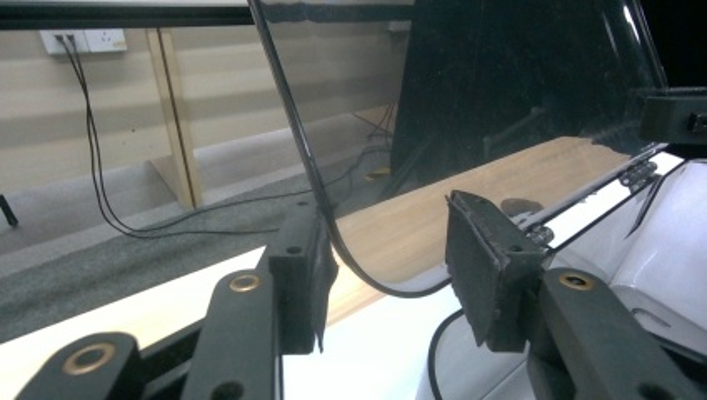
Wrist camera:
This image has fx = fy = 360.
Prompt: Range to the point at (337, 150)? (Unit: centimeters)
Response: I'd say 11.0 centimeters.

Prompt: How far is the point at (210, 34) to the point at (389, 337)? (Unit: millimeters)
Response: Around 1172 millimeters.

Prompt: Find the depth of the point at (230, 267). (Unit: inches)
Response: The camera is 10.3 inches from the point at (230, 267).

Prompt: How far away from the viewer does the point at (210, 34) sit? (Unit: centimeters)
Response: 110.4 centimeters or so.

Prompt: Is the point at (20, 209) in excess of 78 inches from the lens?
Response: no

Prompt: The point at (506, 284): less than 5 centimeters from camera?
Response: no

